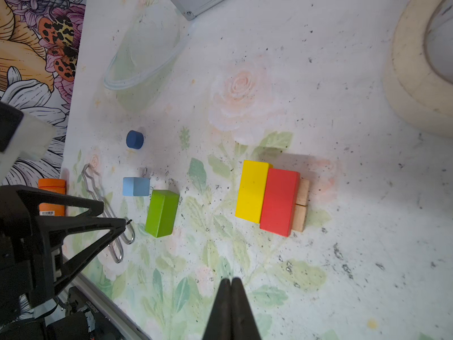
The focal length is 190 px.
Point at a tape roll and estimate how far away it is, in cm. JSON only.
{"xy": [449, 109], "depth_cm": 12.8}
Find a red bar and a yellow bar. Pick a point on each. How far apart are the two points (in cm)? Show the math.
Red bar: pixel (283, 181), depth ≈ 18.9 cm
Yellow bar: pixel (255, 169), depth ≈ 20.5 cm
Difference across the image ≈ 2.9 cm
Depth difference = 20.5 − 18.9 = 1.6 cm
Distance = √(difference across the image² + depth difference²) = √(2.9² + 1.6²) = 3.3 cm
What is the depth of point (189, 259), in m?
0.278
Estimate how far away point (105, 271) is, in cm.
38.6
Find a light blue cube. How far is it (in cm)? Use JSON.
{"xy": [136, 186], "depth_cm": 31.3}
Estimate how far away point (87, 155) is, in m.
0.455
